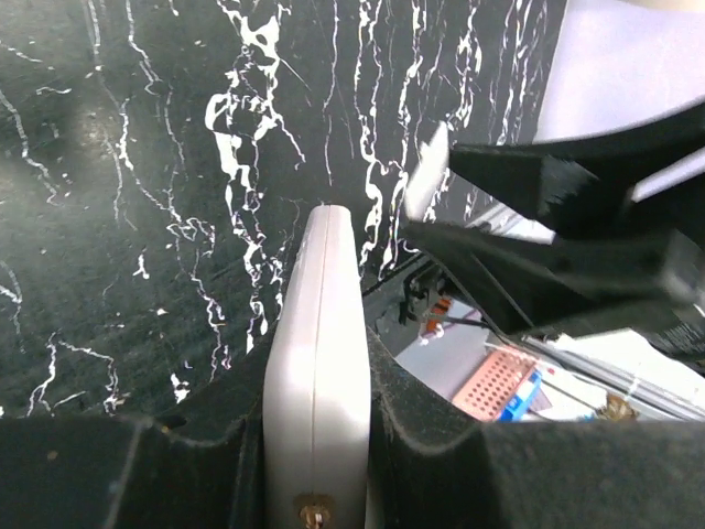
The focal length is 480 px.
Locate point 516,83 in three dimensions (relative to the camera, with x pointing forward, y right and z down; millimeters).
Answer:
(575, 194, -215)

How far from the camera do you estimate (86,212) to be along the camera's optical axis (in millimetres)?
227

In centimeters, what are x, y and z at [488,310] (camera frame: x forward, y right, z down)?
(24.8, 7.0, 2.4)

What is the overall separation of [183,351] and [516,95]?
49.3 cm

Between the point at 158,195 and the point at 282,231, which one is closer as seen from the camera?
the point at 158,195

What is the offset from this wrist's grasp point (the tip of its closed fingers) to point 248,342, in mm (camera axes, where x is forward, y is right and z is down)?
(214, -71, 41)

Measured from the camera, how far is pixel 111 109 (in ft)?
0.719

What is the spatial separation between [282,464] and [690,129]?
8.08 inches

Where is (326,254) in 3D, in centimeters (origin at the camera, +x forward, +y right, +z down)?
(12.4, -0.7, -0.3)

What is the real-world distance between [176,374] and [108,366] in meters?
0.234

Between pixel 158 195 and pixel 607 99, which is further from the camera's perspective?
pixel 607 99

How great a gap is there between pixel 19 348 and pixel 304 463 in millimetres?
215

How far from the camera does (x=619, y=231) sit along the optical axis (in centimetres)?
22.0

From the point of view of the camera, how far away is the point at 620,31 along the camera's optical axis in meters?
0.635

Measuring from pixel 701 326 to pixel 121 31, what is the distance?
27.9cm

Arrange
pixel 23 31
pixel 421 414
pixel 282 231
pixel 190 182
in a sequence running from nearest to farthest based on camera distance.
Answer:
pixel 421 414 < pixel 23 31 < pixel 190 182 < pixel 282 231

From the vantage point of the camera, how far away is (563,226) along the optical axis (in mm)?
266

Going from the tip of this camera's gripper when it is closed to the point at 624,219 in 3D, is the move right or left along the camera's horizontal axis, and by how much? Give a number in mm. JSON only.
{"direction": "right", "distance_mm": 134}

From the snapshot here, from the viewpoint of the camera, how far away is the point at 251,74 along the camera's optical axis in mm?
274

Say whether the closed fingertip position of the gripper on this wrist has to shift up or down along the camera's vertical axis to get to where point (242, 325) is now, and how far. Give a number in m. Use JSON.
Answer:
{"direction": "down", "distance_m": 0.026}

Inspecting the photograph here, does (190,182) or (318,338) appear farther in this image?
(190,182)

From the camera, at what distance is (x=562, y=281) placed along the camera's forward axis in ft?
0.642

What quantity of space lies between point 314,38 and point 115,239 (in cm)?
17.5

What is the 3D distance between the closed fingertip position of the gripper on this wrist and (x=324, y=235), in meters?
0.030

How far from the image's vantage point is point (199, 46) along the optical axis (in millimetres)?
243

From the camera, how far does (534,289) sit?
224 mm

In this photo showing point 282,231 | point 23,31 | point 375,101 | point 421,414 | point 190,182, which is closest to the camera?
point 421,414
